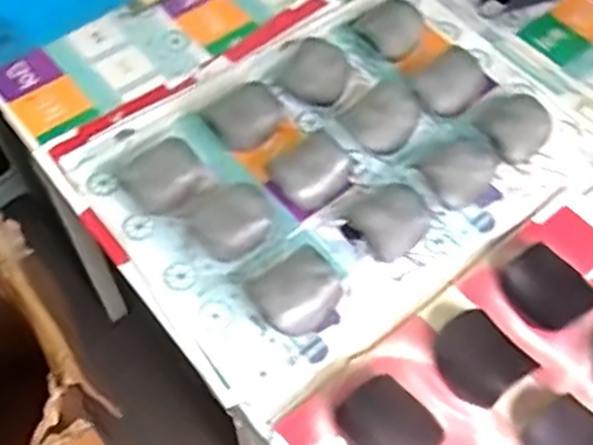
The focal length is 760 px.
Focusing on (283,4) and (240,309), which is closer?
(240,309)

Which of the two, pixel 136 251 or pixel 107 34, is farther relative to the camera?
pixel 107 34

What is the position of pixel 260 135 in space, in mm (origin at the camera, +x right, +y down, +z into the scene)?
(-45, -109, 955)

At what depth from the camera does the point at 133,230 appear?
2.922 feet

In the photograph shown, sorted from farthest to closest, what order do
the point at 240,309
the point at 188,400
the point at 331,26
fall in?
1. the point at 188,400
2. the point at 331,26
3. the point at 240,309

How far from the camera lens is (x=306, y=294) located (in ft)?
2.655

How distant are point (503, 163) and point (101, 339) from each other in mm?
1018

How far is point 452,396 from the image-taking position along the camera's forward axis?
0.778 metres

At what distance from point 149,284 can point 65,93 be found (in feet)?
1.084

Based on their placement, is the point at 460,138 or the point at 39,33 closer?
the point at 460,138

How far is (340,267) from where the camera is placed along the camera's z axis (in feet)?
2.840

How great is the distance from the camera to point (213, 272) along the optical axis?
0.853 metres

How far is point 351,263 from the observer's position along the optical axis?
0.872m

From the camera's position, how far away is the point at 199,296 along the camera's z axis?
0.842m

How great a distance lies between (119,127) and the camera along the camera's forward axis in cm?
98.3

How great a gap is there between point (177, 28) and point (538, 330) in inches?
25.88

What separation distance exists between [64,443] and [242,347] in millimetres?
294

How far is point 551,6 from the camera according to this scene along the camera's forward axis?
1126mm

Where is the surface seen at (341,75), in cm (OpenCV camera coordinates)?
(6.1, -19.8, 101.4)

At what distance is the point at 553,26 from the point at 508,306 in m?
0.501

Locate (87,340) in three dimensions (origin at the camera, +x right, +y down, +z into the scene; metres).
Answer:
(-0.449, 0.255, 1.639)

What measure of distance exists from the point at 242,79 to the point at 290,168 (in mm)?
169

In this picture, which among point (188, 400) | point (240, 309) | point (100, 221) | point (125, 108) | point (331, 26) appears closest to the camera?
point (240, 309)
